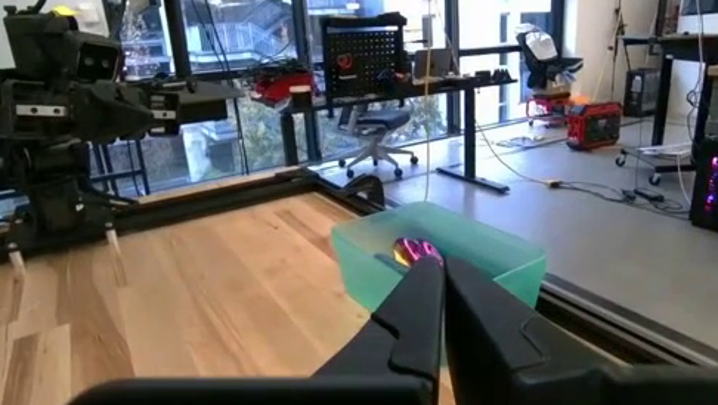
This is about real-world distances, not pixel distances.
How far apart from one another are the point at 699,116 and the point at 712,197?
0.626 metres

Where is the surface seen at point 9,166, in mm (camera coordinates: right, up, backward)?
(-432, 45, -624)

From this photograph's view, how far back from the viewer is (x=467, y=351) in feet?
0.258

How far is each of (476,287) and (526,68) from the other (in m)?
5.141

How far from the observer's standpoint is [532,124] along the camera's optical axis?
4.770 meters

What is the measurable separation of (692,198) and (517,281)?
2.853m

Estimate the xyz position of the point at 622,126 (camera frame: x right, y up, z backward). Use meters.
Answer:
(2.583, 0.745, -4.503)

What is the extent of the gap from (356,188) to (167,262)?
288 millimetres

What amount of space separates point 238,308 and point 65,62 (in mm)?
322

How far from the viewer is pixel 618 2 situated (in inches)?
176.82

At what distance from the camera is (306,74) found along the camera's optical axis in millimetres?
2693

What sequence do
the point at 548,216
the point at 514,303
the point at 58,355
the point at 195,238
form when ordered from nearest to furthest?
the point at 514,303, the point at 58,355, the point at 195,238, the point at 548,216

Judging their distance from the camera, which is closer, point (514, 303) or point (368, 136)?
point (514, 303)

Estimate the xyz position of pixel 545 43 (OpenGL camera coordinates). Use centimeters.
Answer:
(183.9, 156.1, -456.6)

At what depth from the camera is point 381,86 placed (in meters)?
2.607

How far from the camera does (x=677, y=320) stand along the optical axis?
1.779m

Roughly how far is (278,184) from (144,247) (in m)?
0.255

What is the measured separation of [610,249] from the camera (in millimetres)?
2383

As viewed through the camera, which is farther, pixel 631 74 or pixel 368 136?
pixel 631 74

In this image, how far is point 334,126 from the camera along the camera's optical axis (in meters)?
4.040

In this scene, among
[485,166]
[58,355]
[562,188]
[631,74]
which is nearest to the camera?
[58,355]

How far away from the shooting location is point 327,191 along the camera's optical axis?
2.657 feet

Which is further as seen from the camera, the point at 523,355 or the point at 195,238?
the point at 195,238
